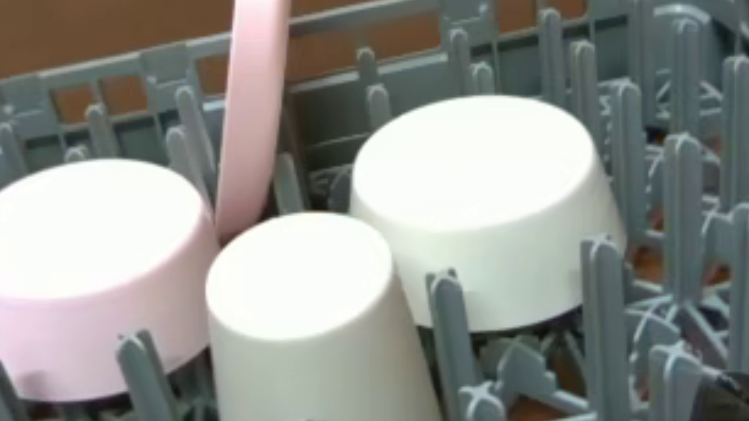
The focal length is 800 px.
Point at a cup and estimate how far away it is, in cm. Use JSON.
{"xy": [312, 346], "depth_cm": 21.2}
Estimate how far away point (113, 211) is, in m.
0.325
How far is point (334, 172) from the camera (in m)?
0.482
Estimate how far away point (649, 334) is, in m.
0.304
